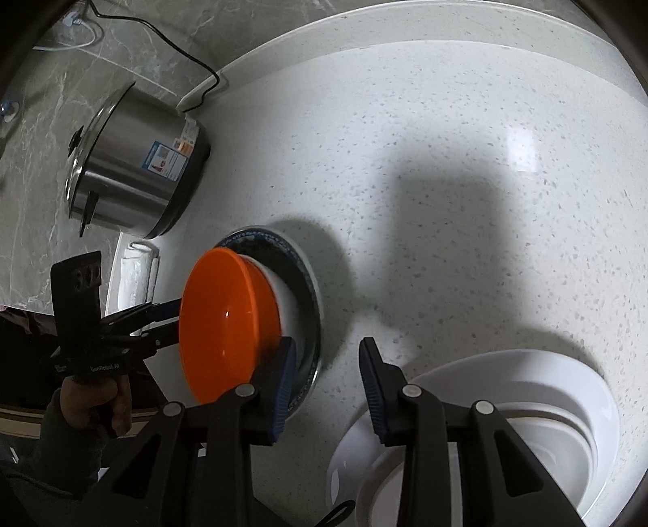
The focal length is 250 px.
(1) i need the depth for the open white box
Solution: No open white box in view.
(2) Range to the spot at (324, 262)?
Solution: 177 mm.
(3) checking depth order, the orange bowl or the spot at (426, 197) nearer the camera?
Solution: The spot at (426, 197).
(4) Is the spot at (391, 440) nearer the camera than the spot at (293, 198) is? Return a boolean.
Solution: True
